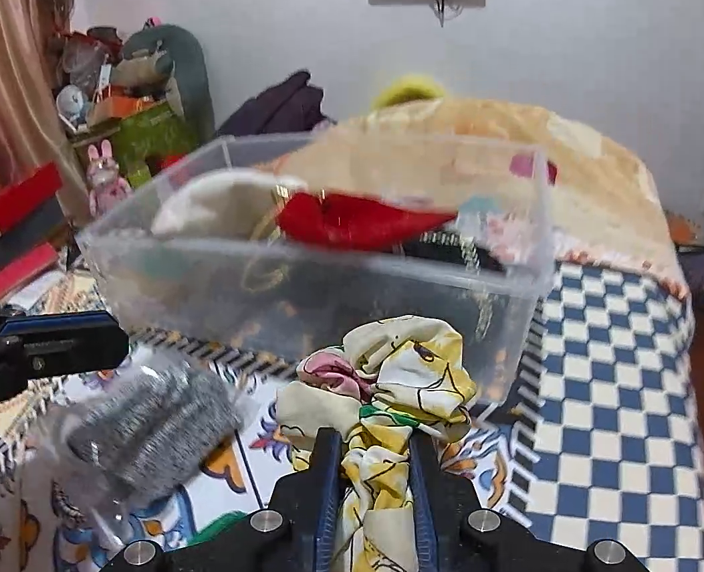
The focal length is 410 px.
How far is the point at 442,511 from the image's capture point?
0.251 ft

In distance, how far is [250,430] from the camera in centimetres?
18.4

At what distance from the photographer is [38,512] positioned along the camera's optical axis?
149mm

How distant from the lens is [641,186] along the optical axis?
615 mm

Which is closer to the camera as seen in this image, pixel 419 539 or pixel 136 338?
pixel 419 539

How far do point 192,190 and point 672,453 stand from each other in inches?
10.67

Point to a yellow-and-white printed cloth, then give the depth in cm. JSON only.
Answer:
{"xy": [388, 408], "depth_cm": 11.6}

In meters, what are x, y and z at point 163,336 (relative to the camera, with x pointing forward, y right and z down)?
(0.250, -0.124, 0.030)

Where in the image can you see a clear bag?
[154,428]

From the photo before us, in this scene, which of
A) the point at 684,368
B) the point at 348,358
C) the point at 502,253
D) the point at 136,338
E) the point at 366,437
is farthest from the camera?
the point at 502,253

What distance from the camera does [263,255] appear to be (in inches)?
6.62

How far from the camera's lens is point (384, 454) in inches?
4.04

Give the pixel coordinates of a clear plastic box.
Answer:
(314, 294)

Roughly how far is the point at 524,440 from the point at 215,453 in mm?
142

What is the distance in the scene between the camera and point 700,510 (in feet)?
0.372

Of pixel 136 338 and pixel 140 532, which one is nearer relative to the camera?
pixel 140 532

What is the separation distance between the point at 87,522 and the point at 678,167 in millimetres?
1844

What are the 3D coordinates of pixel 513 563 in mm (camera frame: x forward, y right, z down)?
(57, 29, 48)

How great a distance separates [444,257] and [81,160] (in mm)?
1869

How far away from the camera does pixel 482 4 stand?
115.4 centimetres

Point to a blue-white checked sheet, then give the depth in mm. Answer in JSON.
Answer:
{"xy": [615, 435], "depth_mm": 154}
